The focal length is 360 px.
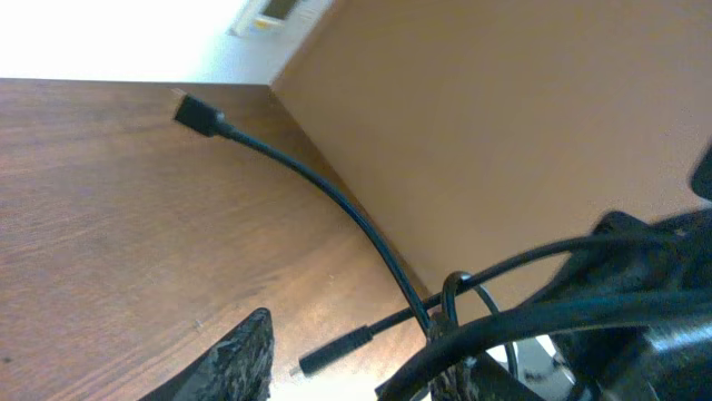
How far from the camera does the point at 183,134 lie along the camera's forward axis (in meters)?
0.63

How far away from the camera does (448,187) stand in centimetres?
81.8

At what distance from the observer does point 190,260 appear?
0.50 m

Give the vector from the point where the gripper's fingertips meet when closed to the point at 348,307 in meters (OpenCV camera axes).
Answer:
(-0.014, 0.162, 0.569)

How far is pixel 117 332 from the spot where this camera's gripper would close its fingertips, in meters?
0.41

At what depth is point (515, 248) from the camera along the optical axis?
79.0cm

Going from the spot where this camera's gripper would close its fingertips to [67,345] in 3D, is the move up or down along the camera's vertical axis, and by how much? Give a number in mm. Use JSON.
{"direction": "down", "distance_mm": 109}

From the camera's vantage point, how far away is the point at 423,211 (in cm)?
85.6

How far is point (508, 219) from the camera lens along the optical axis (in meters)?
0.78

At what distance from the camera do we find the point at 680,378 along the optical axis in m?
0.11

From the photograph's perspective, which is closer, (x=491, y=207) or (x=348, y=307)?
(x=348, y=307)

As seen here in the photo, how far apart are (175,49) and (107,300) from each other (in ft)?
1.43

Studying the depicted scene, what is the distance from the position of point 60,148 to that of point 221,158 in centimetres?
24.2

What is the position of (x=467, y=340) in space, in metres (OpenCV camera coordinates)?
(0.023, 0.029, 0.074)

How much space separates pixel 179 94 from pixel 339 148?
377mm

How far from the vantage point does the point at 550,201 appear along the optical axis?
73.5cm

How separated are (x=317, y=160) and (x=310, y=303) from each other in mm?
394

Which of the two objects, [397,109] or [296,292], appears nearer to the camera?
[296,292]

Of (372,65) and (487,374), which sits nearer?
(487,374)

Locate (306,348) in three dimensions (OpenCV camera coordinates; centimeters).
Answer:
(-7.6, 22.3, 54.8)

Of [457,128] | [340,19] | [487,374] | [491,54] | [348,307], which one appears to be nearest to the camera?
[487,374]

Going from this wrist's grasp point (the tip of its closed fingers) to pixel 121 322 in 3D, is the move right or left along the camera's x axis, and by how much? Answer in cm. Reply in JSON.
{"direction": "left", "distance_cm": 26.0}

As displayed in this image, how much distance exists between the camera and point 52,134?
467 millimetres

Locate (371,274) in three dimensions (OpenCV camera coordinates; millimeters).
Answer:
(30, 156, 774)

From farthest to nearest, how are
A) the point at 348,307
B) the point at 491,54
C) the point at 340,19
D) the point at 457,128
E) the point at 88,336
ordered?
the point at 340,19
the point at 457,128
the point at 491,54
the point at 348,307
the point at 88,336

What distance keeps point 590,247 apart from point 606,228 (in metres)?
0.01

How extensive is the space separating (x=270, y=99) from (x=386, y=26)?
331 millimetres
